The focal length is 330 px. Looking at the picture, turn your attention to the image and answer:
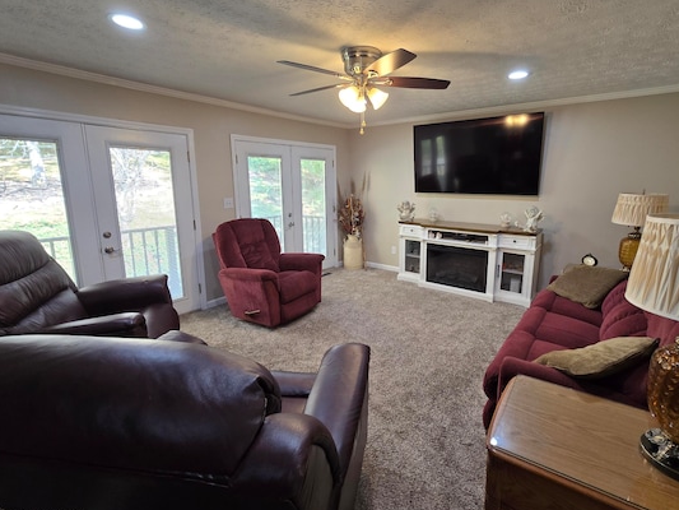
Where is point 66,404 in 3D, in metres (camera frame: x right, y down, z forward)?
(-0.50, 0.28, 0.66)

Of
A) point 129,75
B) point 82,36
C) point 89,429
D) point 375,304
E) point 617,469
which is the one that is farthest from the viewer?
point 375,304

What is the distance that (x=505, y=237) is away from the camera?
3789 millimetres

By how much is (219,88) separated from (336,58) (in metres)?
1.51

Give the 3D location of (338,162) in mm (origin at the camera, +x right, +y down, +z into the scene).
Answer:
(9, -1519, 5282)

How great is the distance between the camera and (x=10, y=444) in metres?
0.68

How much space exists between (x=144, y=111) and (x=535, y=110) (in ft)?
13.9

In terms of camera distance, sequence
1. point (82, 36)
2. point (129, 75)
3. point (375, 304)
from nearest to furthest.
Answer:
point (82, 36) → point (129, 75) → point (375, 304)

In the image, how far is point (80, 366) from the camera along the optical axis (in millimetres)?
693

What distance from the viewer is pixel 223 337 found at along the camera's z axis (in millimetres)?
3242

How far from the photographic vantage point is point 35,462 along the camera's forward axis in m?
0.69

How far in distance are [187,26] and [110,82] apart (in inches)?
62.0

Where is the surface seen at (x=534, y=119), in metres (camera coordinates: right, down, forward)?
(2.28, -1.58, 3.55)

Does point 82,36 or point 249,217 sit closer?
point 82,36

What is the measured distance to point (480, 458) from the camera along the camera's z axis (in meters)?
1.72

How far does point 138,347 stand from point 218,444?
0.91 ft

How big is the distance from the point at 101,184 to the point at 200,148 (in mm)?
1037

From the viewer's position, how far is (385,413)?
6.90ft

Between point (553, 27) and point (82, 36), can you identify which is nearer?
point (553, 27)

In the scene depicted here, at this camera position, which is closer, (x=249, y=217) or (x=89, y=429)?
(x=89, y=429)

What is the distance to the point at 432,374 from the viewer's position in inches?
97.7

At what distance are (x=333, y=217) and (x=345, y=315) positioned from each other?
2218 millimetres

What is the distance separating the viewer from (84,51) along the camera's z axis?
7.91 ft
